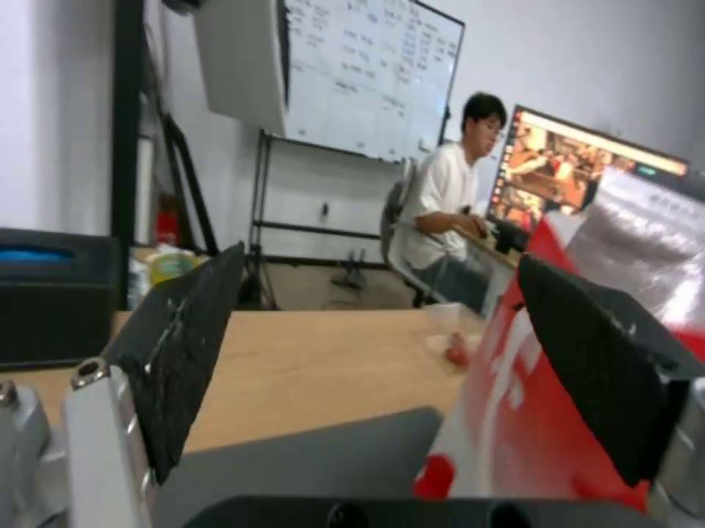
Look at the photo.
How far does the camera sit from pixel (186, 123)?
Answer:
2.52 m
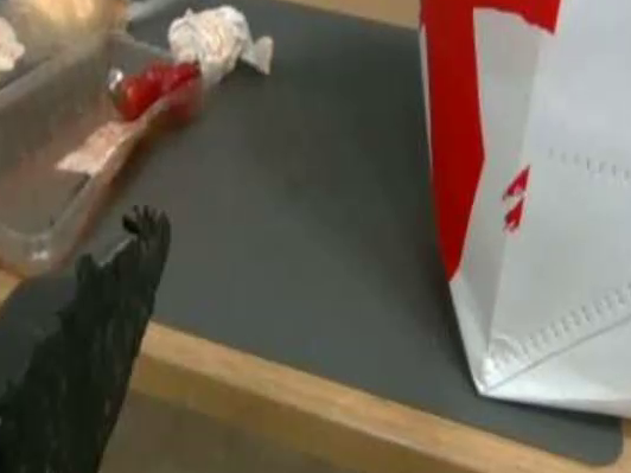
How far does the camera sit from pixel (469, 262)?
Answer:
0.28 m
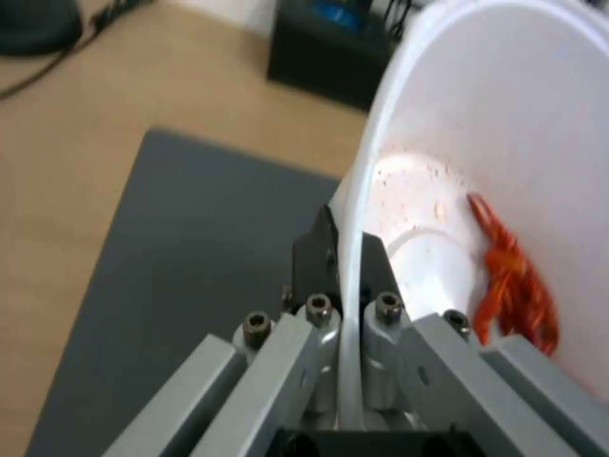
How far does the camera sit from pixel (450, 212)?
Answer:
0.23 m
